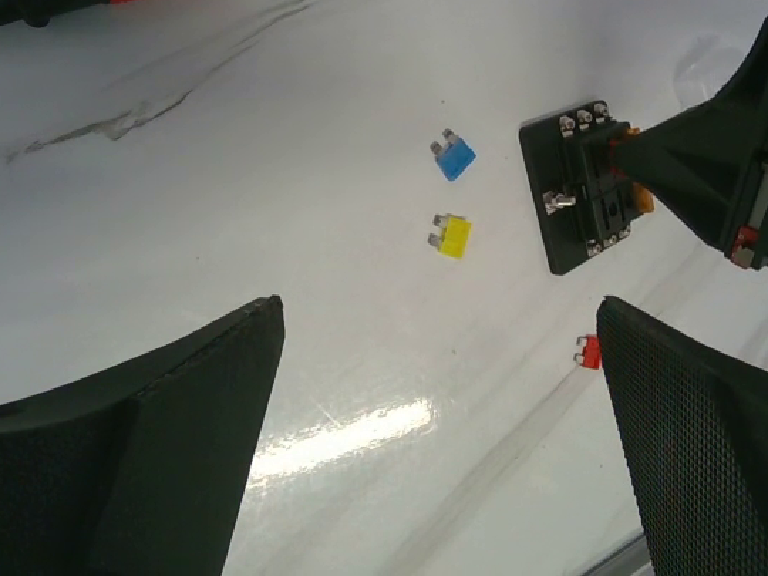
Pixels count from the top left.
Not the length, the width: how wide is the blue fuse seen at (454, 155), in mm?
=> 17 millimetres
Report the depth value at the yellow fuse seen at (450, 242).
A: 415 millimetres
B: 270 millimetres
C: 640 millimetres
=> B: 270 millimetres
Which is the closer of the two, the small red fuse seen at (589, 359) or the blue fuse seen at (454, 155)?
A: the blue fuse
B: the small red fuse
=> A: the blue fuse
